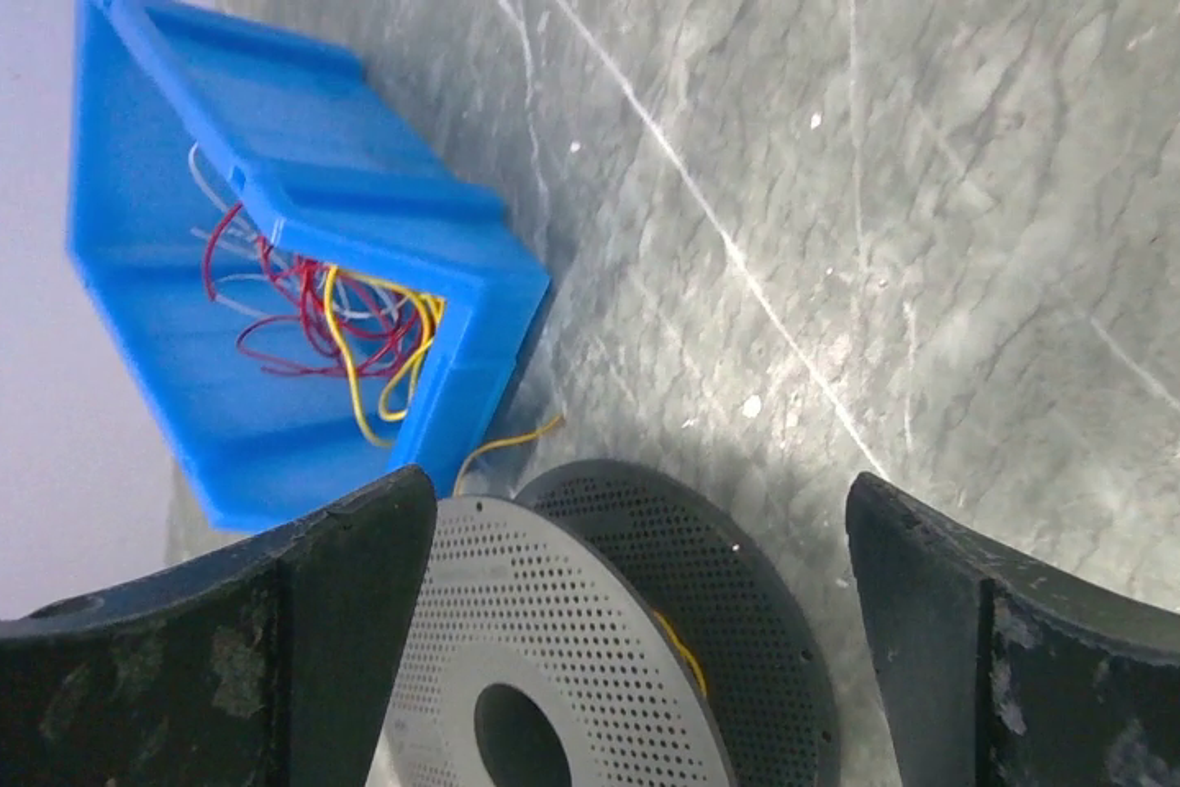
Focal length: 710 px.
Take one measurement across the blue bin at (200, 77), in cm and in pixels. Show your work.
Physical span ~ 18.0 cm
Opposite edges: (110, 328), (433, 157)
Apparent span = sqrt((433 - 110)**2 + (328 - 157)**2) = 365 px
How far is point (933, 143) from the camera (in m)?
0.206
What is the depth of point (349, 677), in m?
0.110
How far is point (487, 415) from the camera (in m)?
0.310
